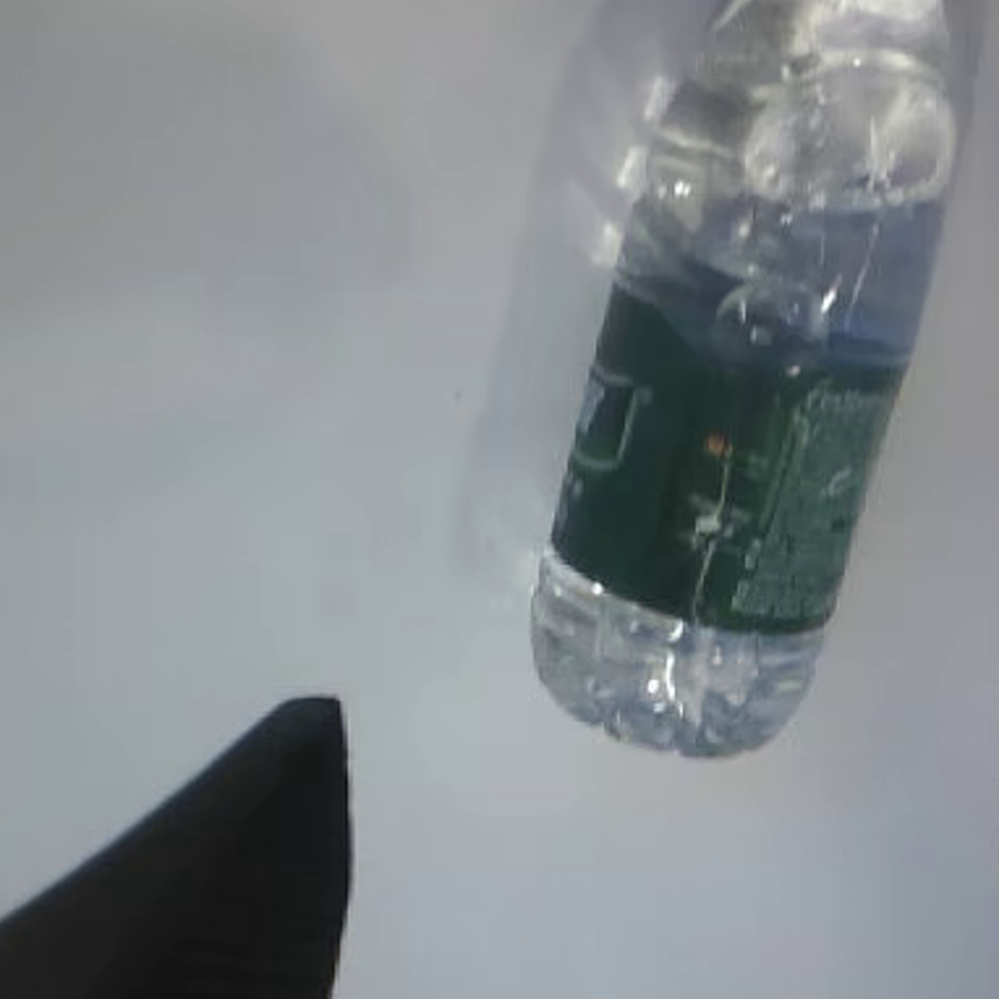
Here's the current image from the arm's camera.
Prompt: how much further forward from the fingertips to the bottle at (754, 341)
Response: 0.118 meters

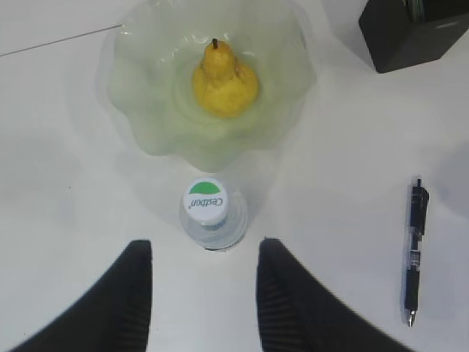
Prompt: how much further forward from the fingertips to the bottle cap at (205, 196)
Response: 0.161 meters

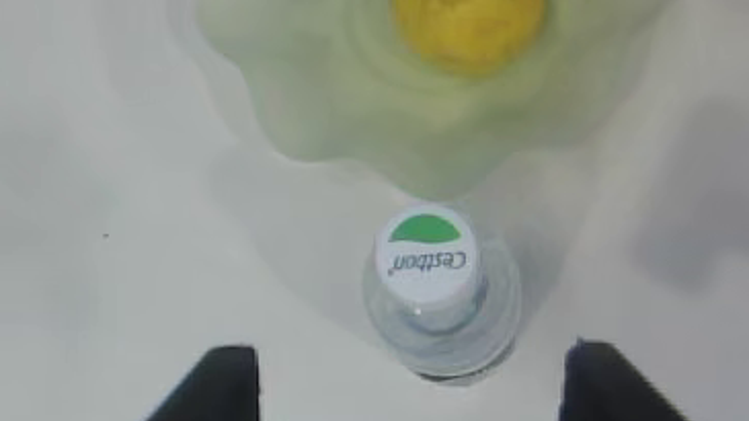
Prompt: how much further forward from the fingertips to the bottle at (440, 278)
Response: 0.167 meters

